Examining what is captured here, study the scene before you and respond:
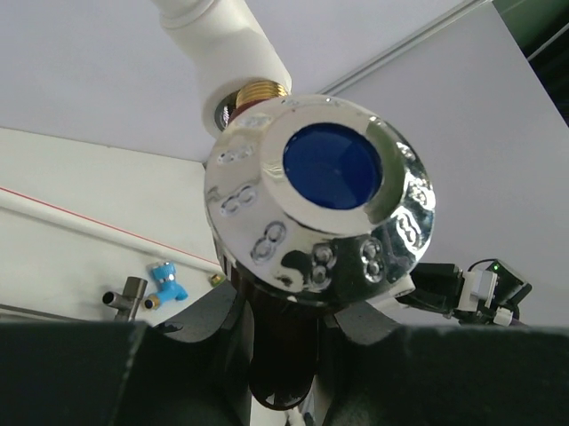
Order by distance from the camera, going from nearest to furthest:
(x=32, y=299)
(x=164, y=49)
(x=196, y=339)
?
(x=196, y=339), (x=32, y=299), (x=164, y=49)

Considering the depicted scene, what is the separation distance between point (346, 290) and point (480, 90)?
3.323 feet

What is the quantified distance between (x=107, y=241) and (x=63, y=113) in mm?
212

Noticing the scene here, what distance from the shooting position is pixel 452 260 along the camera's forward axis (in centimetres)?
95.1

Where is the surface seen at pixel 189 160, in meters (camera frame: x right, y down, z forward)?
(-0.282, -0.169, 1.007)

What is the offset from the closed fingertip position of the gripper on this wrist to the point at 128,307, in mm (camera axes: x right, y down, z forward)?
(-228, 111, 351)

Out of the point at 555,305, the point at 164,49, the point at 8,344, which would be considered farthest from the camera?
the point at 555,305

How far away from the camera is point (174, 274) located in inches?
27.13

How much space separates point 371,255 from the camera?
0.234 ft

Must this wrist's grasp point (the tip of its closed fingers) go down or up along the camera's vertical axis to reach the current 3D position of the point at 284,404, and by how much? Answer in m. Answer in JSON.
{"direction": "down", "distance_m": 0.040}

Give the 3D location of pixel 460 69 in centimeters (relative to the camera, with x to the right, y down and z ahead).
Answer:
(45.2, -38.8, 89.9)

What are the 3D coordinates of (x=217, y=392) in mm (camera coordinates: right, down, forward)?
(-15, 37, 73)

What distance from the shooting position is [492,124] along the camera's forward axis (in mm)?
890

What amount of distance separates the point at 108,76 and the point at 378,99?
2.316ft

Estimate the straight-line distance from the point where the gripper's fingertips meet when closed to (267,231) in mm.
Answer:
81

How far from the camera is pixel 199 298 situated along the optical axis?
93mm

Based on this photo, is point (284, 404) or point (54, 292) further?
point (54, 292)

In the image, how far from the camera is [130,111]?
629mm

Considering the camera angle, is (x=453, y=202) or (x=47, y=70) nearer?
(x=47, y=70)

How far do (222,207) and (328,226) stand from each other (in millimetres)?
22

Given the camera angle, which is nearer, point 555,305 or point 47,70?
point 47,70

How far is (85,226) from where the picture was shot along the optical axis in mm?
527

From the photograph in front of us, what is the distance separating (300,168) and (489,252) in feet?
3.307

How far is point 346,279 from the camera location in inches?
2.78

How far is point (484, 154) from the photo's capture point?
0.905 meters

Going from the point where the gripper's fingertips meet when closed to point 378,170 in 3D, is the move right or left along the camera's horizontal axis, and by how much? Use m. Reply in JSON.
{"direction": "right", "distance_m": 0.022}

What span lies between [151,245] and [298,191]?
0.620 metres
